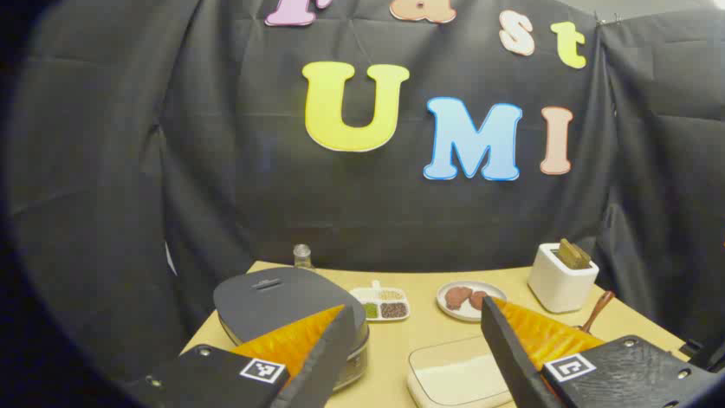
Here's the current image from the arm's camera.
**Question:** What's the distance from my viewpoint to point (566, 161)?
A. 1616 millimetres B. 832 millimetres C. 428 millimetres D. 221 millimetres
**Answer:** B

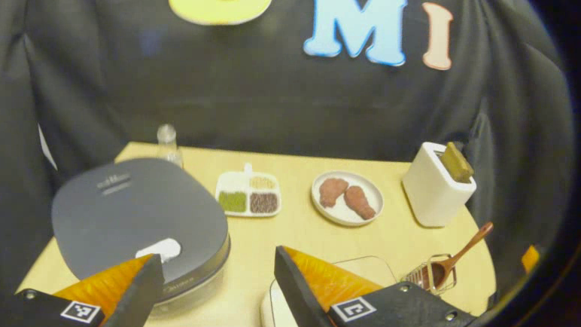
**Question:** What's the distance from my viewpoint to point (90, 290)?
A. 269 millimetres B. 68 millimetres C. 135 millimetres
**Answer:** B

